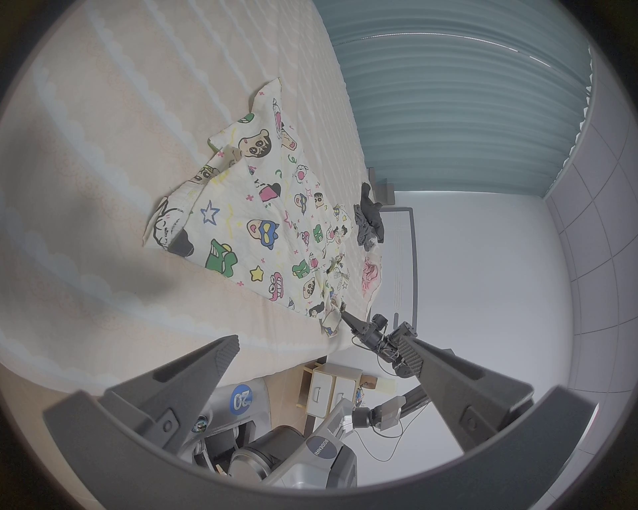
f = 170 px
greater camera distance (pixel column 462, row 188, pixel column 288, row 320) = pixel column 462, row 188
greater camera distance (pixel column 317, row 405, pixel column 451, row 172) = pixel column 451, row 172
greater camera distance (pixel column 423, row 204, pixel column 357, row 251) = pixel column 423, row 204
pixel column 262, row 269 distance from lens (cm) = 22
